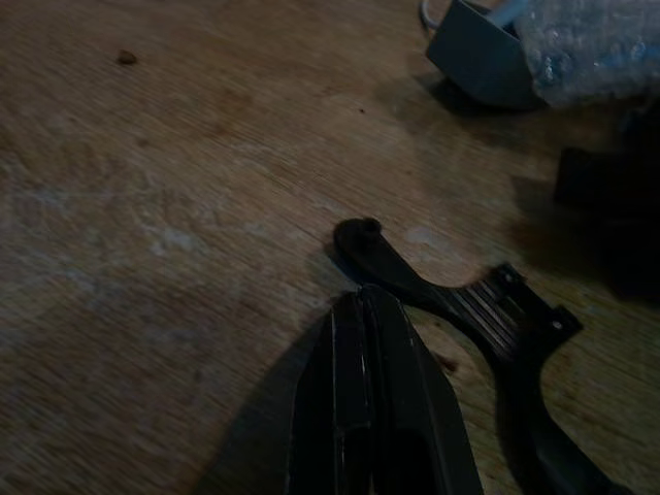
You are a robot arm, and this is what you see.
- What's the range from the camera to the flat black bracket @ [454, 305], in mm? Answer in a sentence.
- The flat black bracket @ [454, 305] lies at roughly 111mm from the camera.
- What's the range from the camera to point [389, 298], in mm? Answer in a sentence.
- Point [389, 298] lies at roughly 94mm from the camera.
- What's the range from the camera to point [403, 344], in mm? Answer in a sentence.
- Point [403, 344] lies at roughly 76mm from the camera.
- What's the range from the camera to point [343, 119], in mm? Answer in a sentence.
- Point [343, 119] lies at roughly 161mm from the camera.
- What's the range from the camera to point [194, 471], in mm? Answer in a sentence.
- Point [194, 471] lies at roughly 81mm from the camera.
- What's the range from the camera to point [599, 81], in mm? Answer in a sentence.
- Point [599, 81] lies at roughly 146mm from the camera.
